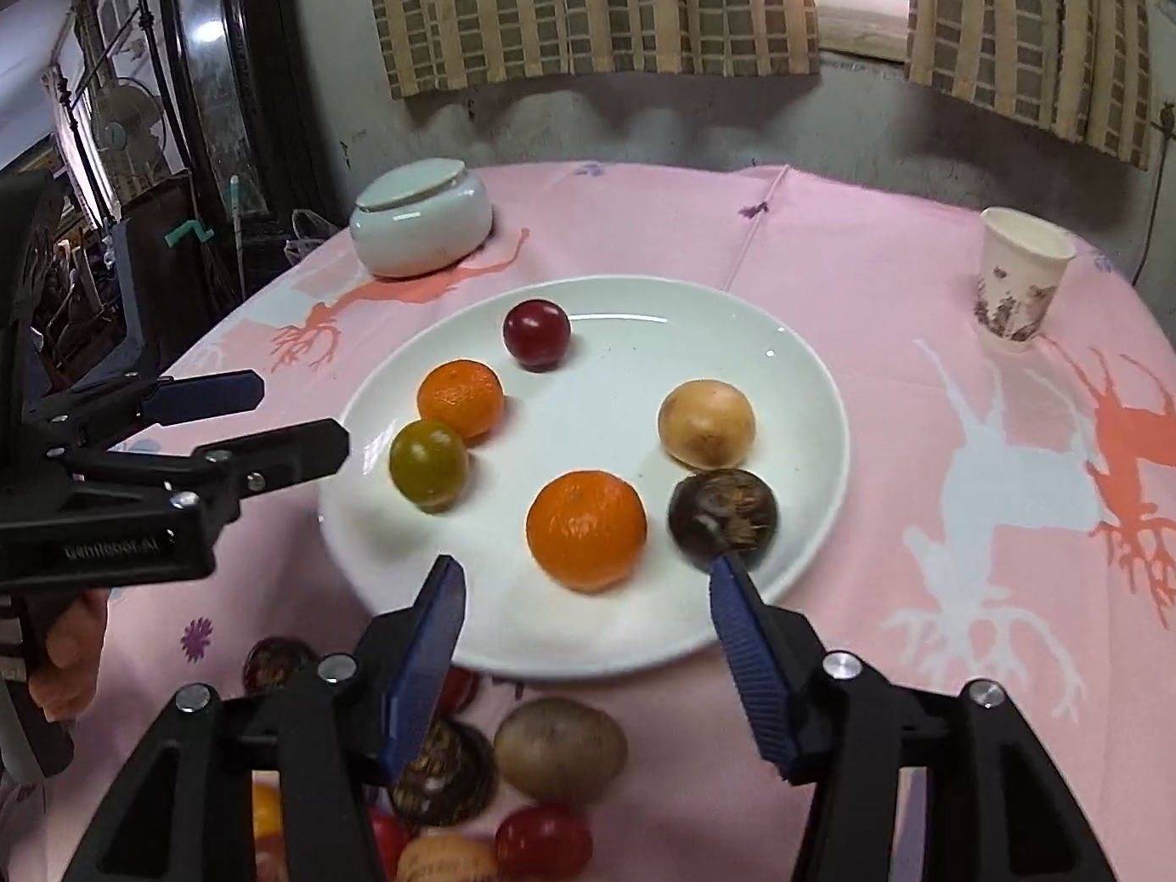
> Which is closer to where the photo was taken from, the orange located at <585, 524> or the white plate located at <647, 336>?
the orange
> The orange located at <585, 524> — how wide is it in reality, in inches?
1.7in
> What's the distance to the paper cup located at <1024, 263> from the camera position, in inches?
8.9in
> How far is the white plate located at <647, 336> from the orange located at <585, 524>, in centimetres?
16.5cm
